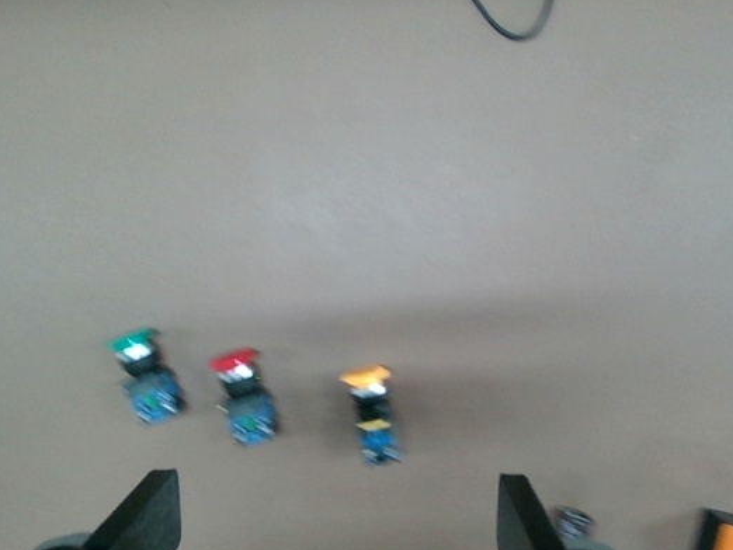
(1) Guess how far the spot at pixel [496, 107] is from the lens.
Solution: The depth is 471 millimeters.
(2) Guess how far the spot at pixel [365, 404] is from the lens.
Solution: The depth is 464 millimeters.
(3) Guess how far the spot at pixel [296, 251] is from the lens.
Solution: The depth is 483 millimeters.
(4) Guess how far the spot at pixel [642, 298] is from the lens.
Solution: The depth is 474 millimeters.
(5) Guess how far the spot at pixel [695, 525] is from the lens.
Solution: The depth is 482 millimeters.
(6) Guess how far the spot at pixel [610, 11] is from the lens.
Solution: The depth is 464 millimeters.
